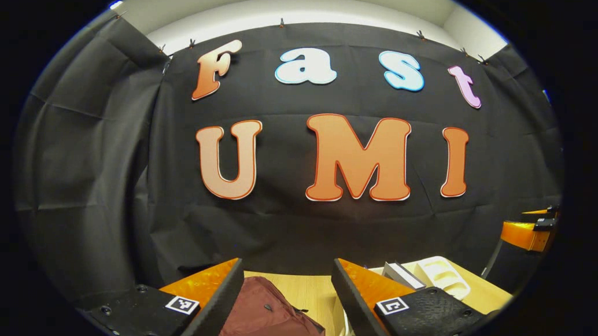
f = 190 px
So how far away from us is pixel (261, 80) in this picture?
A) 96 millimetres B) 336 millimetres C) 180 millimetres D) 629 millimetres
D
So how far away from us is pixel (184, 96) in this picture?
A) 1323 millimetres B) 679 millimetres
B
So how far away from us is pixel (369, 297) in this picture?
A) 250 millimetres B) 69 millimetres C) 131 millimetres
B
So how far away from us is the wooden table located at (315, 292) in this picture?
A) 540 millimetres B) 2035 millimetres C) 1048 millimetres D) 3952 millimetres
A
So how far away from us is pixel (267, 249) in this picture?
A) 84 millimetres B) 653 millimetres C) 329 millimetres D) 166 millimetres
B
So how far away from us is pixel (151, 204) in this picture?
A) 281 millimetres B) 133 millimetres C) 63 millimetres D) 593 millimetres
D
